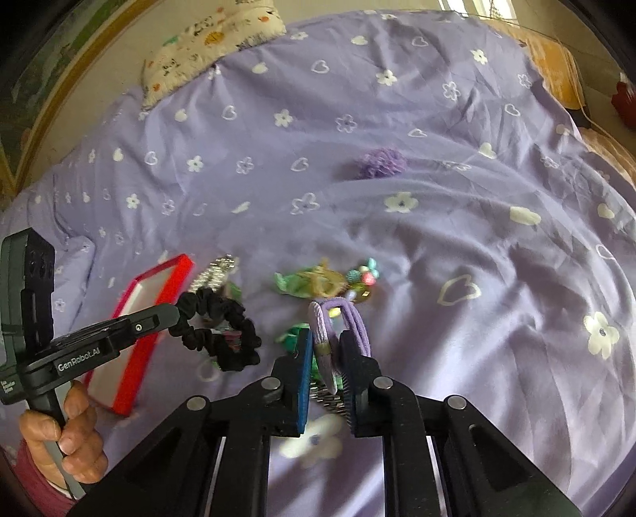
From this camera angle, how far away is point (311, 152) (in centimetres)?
45.4

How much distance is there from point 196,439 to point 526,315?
20.2 cm

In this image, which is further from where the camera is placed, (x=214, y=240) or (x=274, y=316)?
(x=214, y=240)

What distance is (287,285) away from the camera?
24.1 centimetres

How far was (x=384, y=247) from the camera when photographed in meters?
0.241

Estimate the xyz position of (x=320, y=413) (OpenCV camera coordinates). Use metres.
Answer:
(-0.002, 0.098, 0.152)

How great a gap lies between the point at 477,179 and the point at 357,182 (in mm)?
175

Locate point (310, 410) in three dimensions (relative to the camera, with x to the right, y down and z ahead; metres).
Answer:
(-0.009, 0.097, 0.155)

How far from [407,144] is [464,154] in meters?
0.109

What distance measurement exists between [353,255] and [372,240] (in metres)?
0.028

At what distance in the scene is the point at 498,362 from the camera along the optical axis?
12.6cm

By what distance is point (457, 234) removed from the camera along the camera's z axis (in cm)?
21.1

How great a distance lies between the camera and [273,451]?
133 millimetres

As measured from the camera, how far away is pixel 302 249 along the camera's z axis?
0.942 ft

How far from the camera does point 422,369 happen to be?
0.134 meters

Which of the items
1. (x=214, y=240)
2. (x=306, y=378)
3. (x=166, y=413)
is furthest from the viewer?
(x=214, y=240)

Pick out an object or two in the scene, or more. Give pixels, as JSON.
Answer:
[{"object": "lilac hair tie", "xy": [342, 318]}, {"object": "patterned pillow", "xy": [211, 44]}]

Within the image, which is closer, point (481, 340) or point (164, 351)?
point (481, 340)
